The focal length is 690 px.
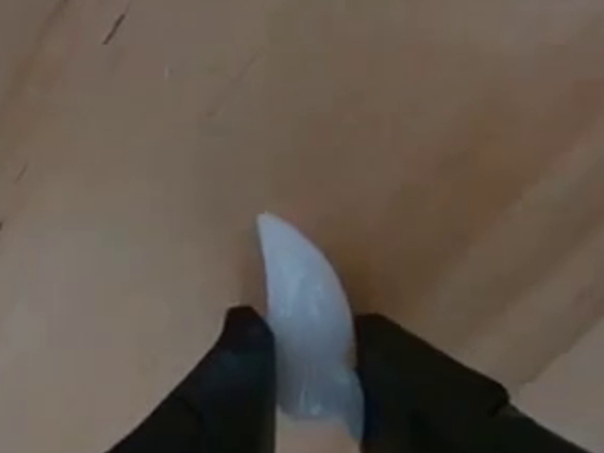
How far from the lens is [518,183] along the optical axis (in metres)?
0.100

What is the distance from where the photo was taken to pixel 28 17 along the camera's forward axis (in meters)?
0.093

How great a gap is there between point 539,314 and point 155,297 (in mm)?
61

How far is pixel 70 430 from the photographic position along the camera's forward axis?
0.397ft

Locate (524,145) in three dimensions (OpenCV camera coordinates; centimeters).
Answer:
(3.1, -1.1, 9.8)

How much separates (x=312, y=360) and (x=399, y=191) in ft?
0.093

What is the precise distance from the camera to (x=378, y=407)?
0.295ft

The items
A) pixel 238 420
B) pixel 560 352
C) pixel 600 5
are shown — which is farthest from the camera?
pixel 560 352

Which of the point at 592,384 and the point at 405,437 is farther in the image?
the point at 592,384

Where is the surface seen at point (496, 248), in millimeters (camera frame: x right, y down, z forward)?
(29, 3, 104)

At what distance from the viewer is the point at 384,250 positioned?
10.5cm

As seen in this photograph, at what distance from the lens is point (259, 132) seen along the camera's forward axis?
9.8cm

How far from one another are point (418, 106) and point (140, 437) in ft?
0.189

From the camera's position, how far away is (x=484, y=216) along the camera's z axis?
0.102 m

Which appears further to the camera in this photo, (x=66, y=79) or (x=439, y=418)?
(x=66, y=79)

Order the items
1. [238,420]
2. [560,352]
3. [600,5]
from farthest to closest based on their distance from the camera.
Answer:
[560,352] → [600,5] → [238,420]

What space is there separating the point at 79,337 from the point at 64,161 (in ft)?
0.101

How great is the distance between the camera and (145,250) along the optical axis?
10.6cm

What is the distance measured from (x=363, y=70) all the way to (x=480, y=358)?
0.166 ft

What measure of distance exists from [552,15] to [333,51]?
2.9cm

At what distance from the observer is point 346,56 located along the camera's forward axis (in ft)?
0.308

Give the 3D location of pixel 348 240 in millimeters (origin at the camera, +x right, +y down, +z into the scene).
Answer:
(7, 2, 105)
